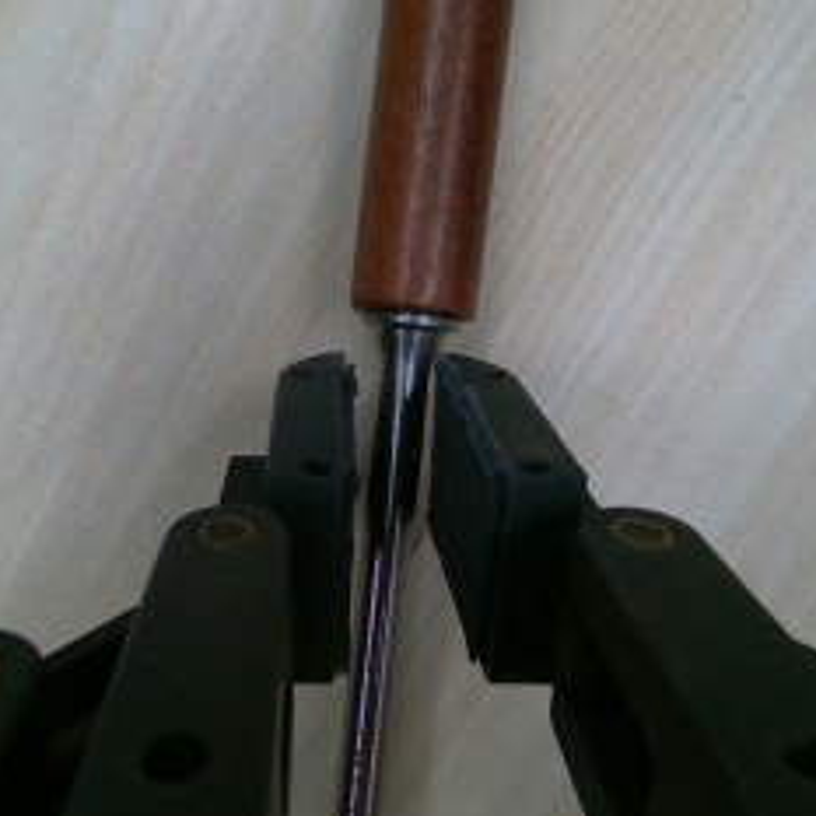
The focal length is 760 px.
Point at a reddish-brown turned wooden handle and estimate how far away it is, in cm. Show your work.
Location: (446, 36)
Endpoints: (367, 148), (493, 162)
Size in the image = sqrt((493 - 367)^2 + (162 - 148)^2) = 127 px
Real size: about 1.6 cm
Depth = focal length * real size / size in the image = 760 * 1.6 / 127 = 9.6 cm
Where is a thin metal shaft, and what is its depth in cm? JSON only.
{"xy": [408, 330], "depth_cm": 9.8}
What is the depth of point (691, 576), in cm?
6.7
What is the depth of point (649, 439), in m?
0.12
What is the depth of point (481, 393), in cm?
9.1
